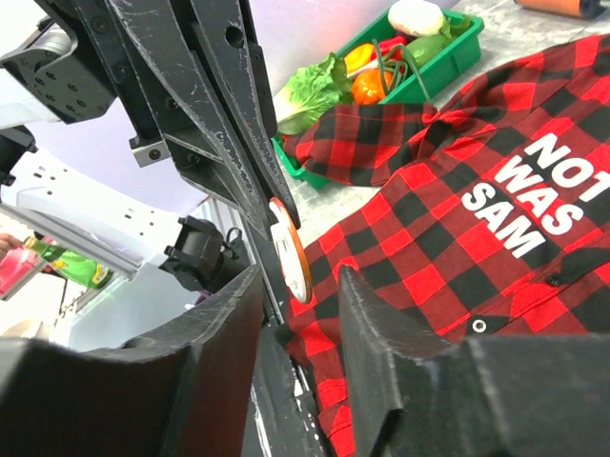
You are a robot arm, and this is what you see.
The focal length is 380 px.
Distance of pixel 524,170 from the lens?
432 millimetres
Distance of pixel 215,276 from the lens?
551 millimetres
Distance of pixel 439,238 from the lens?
445 millimetres
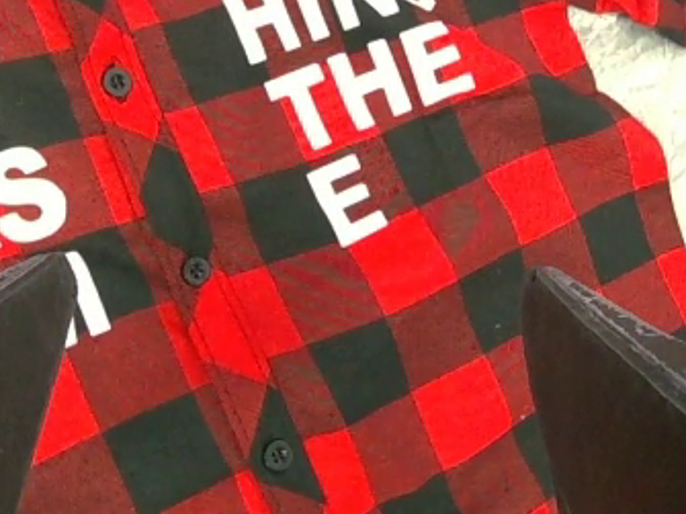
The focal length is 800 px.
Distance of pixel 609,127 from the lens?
395 millimetres
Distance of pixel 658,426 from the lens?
90 millimetres
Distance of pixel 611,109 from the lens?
400 millimetres
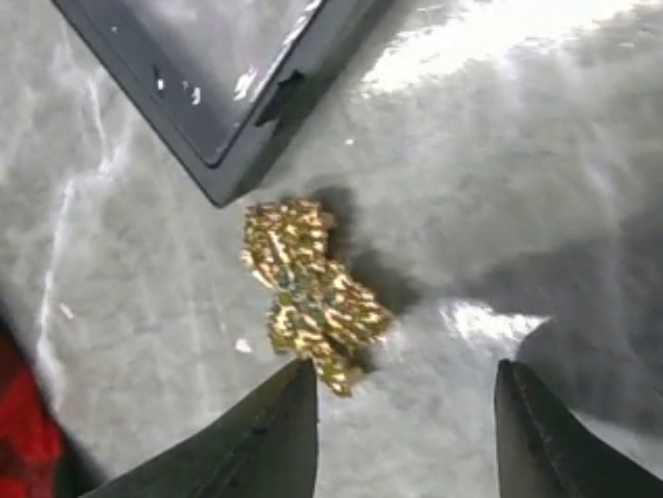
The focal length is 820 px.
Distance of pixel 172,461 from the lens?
99 millimetres
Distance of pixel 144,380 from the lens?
239 millimetres
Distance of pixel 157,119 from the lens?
171 millimetres
